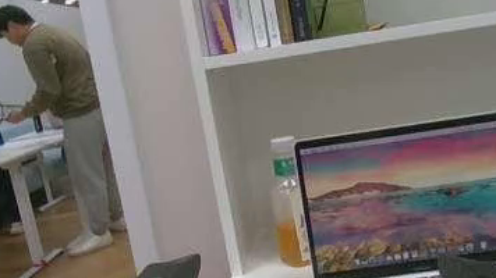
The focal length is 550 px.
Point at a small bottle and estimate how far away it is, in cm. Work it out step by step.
Location: (286, 192)
Edge pixels: (278, 138), (296, 266)
Apparent size = √((296 - 278)² + (266 - 138)²) = 129 px
Actual size ≈ 20.4 cm
Distance = focal length · actual size / apparent size = 550 · 20.4 / 129 = 87.0 cm
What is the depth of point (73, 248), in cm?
349.4
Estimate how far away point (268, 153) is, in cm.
106.6
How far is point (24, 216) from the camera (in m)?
3.21
